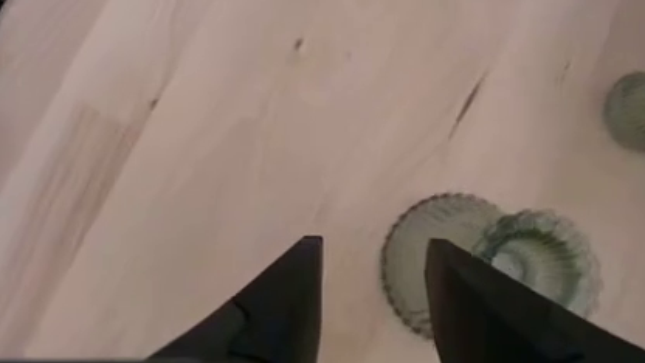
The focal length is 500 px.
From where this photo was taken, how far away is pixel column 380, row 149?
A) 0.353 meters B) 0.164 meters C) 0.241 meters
C)
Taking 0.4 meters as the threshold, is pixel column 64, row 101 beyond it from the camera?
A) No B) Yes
A)
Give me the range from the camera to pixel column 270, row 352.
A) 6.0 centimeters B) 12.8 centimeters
A)
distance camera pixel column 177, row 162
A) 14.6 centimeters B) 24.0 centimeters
B)
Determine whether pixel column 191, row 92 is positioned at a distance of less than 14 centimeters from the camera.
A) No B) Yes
A)
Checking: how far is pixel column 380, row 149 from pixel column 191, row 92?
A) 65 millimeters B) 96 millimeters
B)
